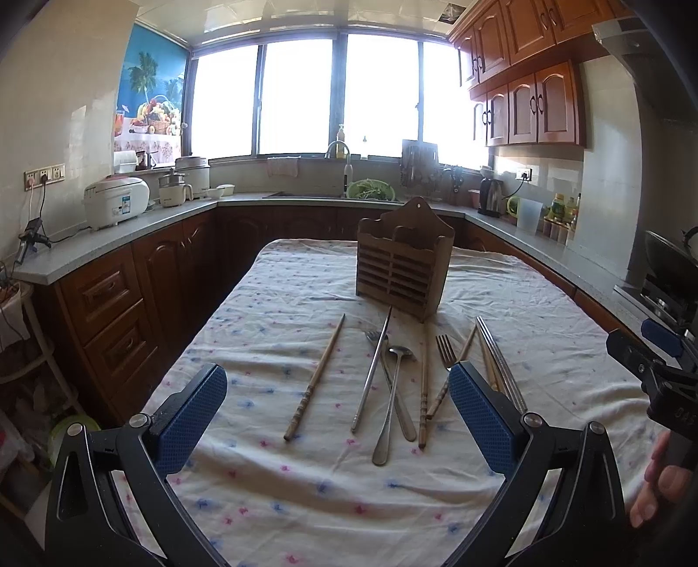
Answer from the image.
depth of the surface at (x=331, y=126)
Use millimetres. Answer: The surface at (x=331, y=126) appears at a camera distance of 1835 millimetres.
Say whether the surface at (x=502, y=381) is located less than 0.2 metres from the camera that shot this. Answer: no
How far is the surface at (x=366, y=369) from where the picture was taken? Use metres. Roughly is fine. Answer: The range from the camera to the surface at (x=366, y=369) is 0.31 metres.
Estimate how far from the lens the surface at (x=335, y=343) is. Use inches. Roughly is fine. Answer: Looking through the camera, the surface at (x=335, y=343) is about 14 inches away.
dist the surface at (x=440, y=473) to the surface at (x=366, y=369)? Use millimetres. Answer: Measured in 3D, the distance from the surface at (x=440, y=473) to the surface at (x=366, y=369) is 154 millimetres.
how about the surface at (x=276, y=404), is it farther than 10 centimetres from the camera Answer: yes
